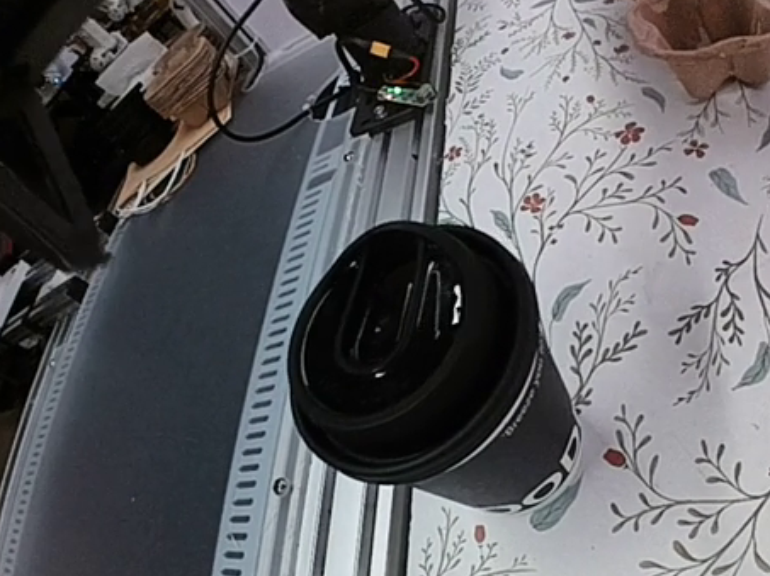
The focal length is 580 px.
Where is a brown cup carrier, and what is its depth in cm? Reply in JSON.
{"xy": [719, 26], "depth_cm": 31.0}
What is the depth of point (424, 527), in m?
0.272
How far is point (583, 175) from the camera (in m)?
0.326
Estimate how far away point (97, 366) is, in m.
0.530
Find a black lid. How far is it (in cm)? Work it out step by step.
Pixel: (401, 344)
Edges: (317, 450), (474, 249)
Apparent size = sqrt((474 - 317)^2 + (450 - 249)^2) = 255 px
True size ≈ 7.7 cm
Depth = focal length * true size / apparent size = 580 * 7.7 / 255 = 17.5 cm
